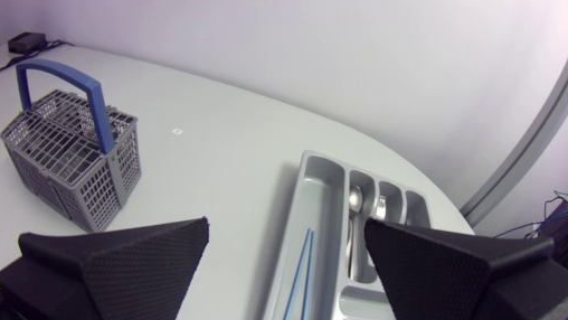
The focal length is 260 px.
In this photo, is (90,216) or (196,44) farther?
(196,44)

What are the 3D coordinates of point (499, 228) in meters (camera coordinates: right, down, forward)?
(0.966, 0.312, 0.808)

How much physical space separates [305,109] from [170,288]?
0.693 metres

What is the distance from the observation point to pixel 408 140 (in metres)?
0.730

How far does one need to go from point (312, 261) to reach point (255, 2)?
0.597 meters

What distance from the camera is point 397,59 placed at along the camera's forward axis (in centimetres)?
58.7

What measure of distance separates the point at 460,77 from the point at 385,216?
468mm

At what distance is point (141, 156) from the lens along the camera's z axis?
418 mm

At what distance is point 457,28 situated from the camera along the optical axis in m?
0.487

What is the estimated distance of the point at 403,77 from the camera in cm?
61.4

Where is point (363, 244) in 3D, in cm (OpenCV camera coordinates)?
(13.7, 14.6, 40.7)

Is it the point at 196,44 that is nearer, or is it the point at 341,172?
the point at 341,172

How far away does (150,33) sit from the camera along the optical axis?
2.084ft

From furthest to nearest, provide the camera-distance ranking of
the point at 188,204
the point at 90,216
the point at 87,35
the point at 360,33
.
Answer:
the point at 87,35 > the point at 360,33 > the point at 188,204 > the point at 90,216

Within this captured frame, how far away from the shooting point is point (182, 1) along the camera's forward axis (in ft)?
1.864

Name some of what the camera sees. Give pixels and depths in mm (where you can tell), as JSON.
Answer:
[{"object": "blue sticks", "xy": [306, 280], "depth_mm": 339}, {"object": "basket", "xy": [65, 185]}, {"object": "tray", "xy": [316, 163], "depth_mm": 480}]

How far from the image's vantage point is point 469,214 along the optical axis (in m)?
0.568

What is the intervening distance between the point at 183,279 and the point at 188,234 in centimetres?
1.7
